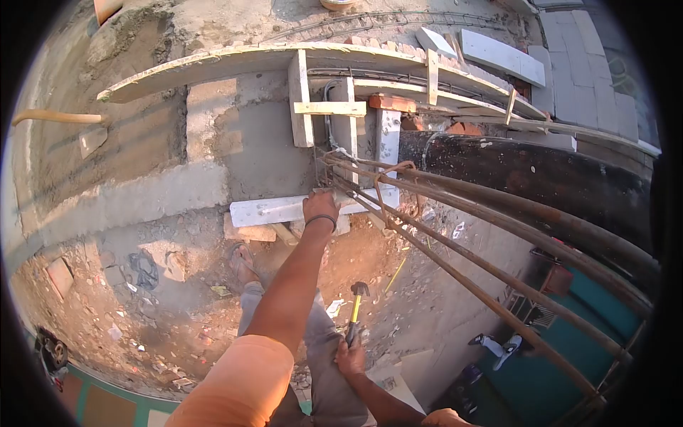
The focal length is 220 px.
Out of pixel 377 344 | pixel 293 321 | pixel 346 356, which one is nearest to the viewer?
pixel 293 321

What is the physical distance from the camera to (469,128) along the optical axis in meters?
1.004

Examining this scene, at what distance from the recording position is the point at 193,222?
76.9 centimetres

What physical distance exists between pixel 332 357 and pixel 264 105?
76.9 cm

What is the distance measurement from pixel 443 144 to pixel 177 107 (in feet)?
2.983

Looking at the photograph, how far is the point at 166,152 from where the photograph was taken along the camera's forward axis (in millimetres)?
649

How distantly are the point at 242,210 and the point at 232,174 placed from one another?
0.406 feet

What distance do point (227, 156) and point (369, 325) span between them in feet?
4.244

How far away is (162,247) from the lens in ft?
2.472

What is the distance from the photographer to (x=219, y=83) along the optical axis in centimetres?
53.5

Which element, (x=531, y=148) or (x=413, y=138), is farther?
(x=413, y=138)

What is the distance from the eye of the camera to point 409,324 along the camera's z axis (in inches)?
58.72

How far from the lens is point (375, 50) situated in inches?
18.47

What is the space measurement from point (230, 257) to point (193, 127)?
1.801ft

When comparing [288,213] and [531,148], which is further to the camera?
[288,213]

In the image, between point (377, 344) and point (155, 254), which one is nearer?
point (155, 254)

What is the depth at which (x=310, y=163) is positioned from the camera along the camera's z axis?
0.700 meters

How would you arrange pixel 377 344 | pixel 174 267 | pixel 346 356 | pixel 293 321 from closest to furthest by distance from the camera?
pixel 293 321
pixel 346 356
pixel 174 267
pixel 377 344

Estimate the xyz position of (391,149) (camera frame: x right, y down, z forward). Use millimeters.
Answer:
(202, -208, 725)

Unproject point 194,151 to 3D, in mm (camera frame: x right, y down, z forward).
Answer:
(-449, -185, 582)

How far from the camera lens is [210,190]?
644mm

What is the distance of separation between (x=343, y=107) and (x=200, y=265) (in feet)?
2.911

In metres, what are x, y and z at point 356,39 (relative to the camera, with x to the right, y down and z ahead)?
(0.081, -0.593, 0.592)
